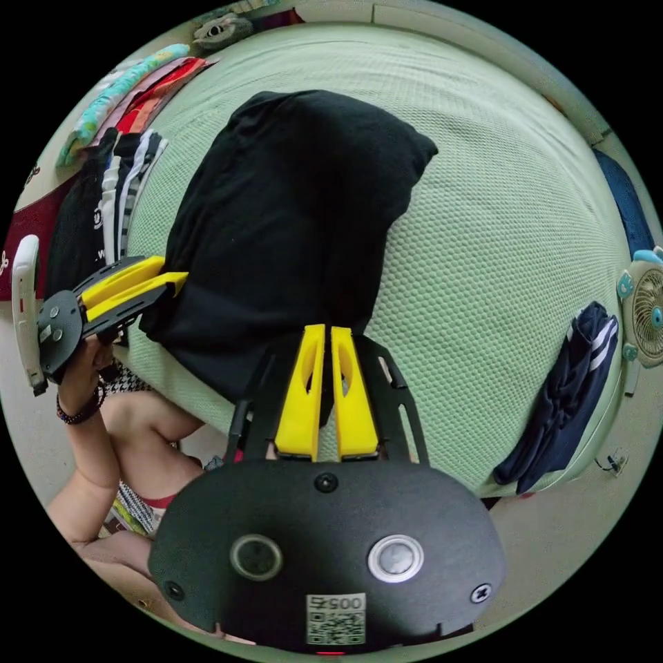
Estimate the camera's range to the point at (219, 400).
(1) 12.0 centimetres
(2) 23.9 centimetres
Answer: 2
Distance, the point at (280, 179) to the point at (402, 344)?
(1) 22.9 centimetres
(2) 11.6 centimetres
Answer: 1
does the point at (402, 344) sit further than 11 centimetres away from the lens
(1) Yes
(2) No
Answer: 1
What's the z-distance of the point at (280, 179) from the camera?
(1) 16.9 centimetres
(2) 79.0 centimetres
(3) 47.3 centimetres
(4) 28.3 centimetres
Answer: 1
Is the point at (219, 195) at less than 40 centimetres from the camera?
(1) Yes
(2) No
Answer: 1
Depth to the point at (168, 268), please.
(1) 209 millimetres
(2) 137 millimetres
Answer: 1
